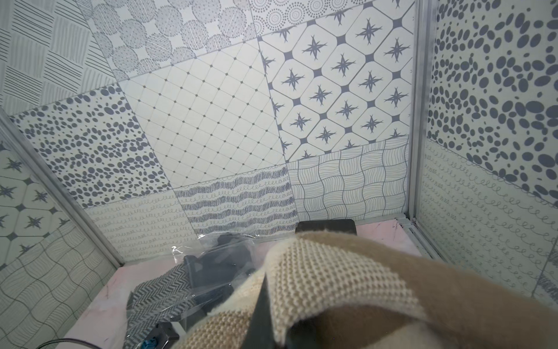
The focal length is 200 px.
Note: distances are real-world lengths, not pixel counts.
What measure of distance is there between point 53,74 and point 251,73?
552 mm

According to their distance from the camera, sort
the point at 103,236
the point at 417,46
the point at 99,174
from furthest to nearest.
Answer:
the point at 103,236 → the point at 99,174 → the point at 417,46

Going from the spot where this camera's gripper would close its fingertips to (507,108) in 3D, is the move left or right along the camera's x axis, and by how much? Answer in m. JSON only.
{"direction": "right", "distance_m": 0.390}

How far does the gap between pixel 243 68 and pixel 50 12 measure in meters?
0.49

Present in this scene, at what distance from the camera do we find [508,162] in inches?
13.55

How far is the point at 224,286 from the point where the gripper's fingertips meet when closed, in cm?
54.4

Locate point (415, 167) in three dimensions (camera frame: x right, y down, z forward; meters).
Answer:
(0.432, -0.011, 0.607)

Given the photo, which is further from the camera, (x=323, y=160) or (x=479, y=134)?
(x=323, y=160)

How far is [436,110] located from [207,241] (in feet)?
2.79

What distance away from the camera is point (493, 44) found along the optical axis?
0.33 m

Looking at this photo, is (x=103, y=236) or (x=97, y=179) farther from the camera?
(x=103, y=236)

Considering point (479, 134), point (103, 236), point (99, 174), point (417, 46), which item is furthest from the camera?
point (103, 236)

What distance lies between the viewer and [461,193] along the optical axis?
466 millimetres

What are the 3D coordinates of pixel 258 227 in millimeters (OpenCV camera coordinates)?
(-68, 204, 752)

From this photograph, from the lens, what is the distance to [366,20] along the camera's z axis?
0.47 m

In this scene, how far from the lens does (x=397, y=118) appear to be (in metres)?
0.57

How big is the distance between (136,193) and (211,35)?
1.842 feet

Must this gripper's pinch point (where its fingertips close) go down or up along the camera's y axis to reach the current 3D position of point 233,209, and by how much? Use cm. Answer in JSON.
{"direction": "down", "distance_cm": 8.2}

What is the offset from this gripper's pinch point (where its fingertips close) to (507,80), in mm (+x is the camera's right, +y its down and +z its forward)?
(379, -189, 225)

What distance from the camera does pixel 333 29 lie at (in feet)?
1.58

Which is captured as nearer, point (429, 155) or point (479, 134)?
point (479, 134)

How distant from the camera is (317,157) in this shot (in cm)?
62.4

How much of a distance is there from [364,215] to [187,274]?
632 millimetres

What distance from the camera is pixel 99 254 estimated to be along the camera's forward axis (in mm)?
792

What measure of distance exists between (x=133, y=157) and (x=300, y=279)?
75.3cm

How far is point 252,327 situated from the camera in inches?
2.43

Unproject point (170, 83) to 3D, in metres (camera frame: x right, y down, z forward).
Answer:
(-0.294, -0.227, 0.543)
